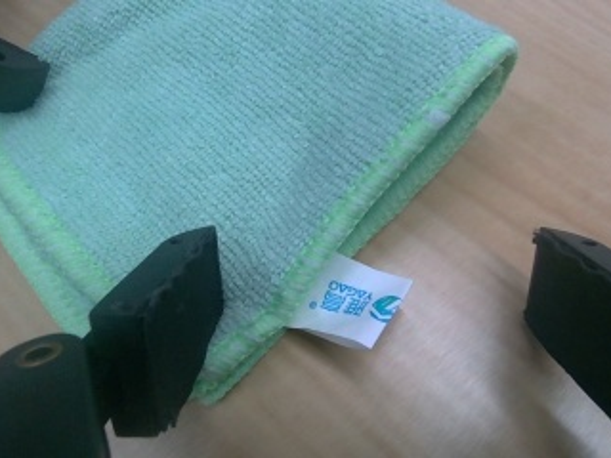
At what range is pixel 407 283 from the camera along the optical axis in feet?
0.316

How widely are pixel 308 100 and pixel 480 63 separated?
0.127 ft

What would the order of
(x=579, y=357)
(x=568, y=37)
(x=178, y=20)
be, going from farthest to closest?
(x=568, y=37) → (x=178, y=20) → (x=579, y=357)

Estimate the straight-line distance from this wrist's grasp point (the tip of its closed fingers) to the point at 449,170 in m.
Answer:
0.034

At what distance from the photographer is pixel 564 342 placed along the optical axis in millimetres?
74

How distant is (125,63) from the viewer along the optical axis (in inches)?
4.73

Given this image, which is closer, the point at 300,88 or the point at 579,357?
the point at 579,357

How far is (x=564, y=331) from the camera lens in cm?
7.4

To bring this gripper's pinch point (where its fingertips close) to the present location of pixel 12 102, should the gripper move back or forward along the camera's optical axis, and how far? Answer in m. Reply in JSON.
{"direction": "forward", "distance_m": 0.021}

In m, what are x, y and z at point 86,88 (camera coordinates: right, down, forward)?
(-0.063, -0.041, 0.125)

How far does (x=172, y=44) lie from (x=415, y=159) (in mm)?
73

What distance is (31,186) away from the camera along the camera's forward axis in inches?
4.43

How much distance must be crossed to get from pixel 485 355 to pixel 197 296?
67 millimetres

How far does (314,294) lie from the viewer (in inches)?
3.49

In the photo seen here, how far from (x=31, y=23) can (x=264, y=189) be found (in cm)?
14.0

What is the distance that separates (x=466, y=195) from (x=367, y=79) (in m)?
0.045

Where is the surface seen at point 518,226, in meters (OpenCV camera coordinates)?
(0.058, -0.001, 0.108)

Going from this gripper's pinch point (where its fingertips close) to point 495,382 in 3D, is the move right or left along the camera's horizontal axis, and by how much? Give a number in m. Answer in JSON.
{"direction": "right", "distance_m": 0.026}

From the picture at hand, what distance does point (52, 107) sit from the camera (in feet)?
0.423

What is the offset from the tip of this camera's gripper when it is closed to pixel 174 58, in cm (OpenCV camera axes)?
(-5.3, -5.2, 0.2)

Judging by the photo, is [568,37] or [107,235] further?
[568,37]

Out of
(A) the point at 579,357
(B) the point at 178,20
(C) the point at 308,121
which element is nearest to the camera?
(A) the point at 579,357

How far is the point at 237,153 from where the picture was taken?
100 millimetres

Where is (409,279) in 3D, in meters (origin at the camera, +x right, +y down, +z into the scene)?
(0.026, 0.012, 0.100)

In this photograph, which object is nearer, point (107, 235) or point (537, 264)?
point (537, 264)

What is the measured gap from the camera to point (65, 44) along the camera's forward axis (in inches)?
5.45

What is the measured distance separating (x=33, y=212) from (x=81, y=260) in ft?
0.086
